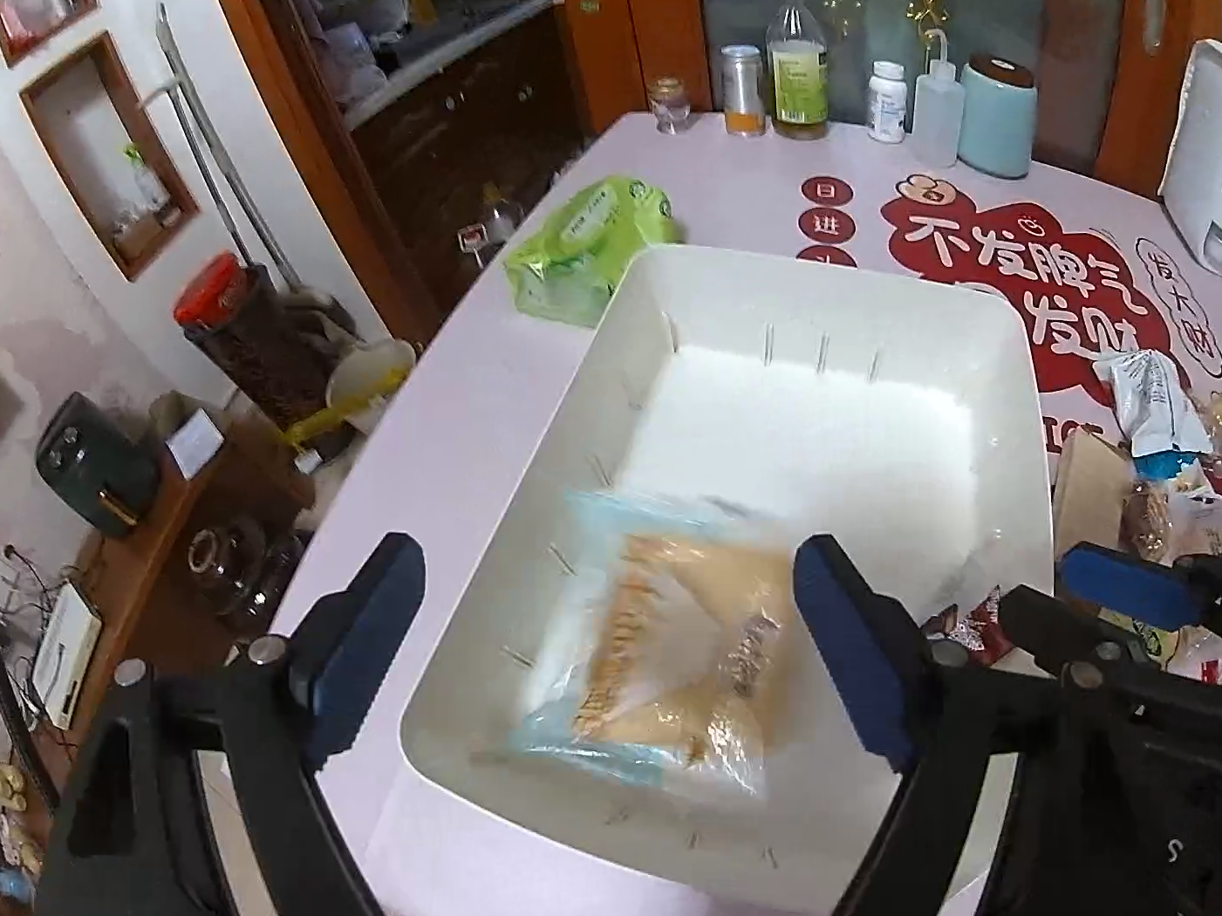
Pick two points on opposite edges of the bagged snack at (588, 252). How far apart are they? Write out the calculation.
True size ≈ 15.0 cm
Edges: (527, 313), (653, 188)
Size in the image = √((653 - 527)² + (313 - 188)²) = 177 px
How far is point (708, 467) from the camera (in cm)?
31.9
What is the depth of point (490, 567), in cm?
21.8
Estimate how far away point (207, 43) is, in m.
0.726
